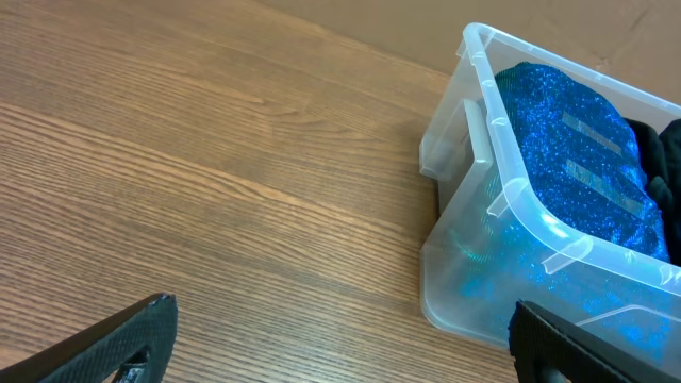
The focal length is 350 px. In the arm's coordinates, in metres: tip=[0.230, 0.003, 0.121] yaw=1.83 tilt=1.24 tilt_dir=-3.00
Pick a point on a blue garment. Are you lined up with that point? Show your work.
Blue garment: at (580, 139)
Where the gripper would land if it went straight down: below the picture
Error right in the picture ~ 0.188 m
Error up in the picture ~ 0.163 m
Picture right, in the arm's axes = (cos(yaw), sin(yaw)) = (cos(1.83), sin(1.83)) = (-0.256, 0.967)
Picture up, in the arm's axes = (-sin(yaw), cos(yaw)) = (-0.967, -0.256)
Move = error right * picture right + error up * picture up = 0.188 * (-0.256, 0.967) + 0.163 * (-0.967, -0.256) = (-0.206, 0.140) m
New position = tip + move = (0.230, 0.003) + (-0.206, 0.140) = (0.024, 0.143) m
Length of the move = sqrt((-0.206)**2 + 0.140**2) = 0.249 m
Lined up (within 0.02 m)? 0.249 >= 0.02, so no
